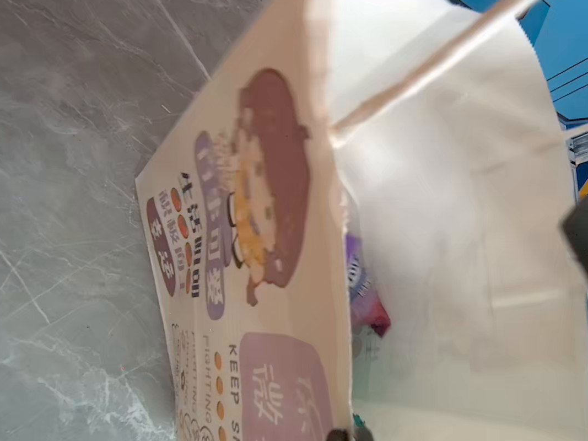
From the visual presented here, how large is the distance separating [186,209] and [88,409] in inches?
7.15

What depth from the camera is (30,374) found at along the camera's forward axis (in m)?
0.288

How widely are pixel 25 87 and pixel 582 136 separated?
986 mm

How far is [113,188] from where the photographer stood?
336mm

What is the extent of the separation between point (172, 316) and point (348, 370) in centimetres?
21.4

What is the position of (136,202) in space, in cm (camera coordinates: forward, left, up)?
(34.0, 12.9, 1.3)

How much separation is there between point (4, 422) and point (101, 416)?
0.055 meters

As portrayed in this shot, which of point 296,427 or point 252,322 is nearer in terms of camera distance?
point 296,427

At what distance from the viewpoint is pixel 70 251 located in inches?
12.33

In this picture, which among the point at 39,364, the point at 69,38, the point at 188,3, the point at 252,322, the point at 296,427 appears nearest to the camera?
the point at 296,427

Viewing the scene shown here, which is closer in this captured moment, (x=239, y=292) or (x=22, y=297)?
(x=239, y=292)

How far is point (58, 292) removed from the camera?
0.305m

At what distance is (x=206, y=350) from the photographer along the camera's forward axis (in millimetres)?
209

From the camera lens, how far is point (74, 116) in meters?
0.334

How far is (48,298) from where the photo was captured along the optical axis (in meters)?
0.302

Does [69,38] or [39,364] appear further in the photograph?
[69,38]

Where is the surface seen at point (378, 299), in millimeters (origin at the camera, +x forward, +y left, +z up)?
(320, -77, -66)

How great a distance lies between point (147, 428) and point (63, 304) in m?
0.110

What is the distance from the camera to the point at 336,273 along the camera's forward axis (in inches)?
3.86

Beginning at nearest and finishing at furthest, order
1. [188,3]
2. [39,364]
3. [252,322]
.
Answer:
1. [252,322]
2. [39,364]
3. [188,3]

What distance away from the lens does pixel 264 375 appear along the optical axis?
5.60 inches

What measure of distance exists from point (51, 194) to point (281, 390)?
26.7cm

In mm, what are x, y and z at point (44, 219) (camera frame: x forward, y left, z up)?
(311, 182, -1)
